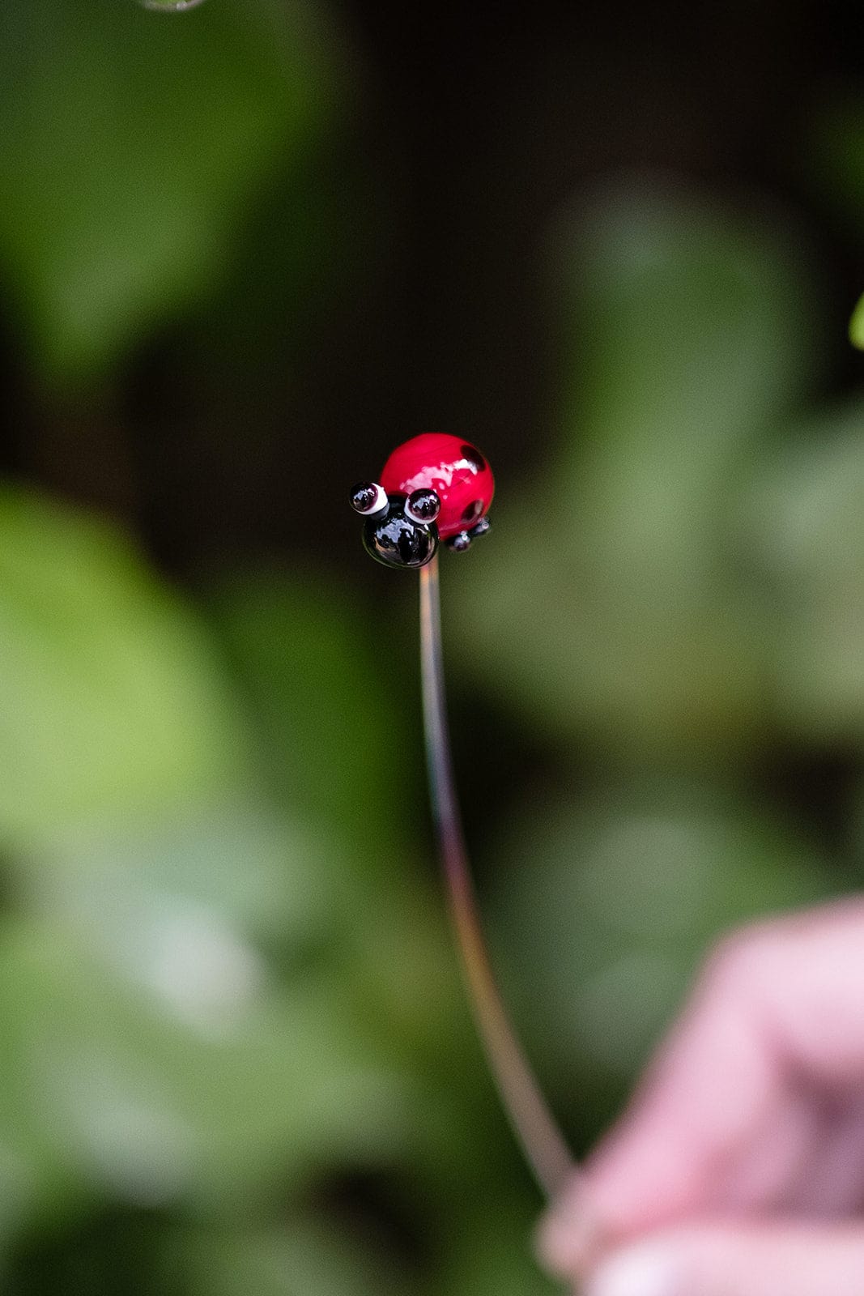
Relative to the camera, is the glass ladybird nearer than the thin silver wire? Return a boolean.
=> true
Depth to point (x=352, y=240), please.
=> 33 cm
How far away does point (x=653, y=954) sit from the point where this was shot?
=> 31 cm
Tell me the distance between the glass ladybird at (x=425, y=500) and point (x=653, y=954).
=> 15 cm
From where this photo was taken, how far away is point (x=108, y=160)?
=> 27 cm
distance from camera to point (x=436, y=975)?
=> 32 cm
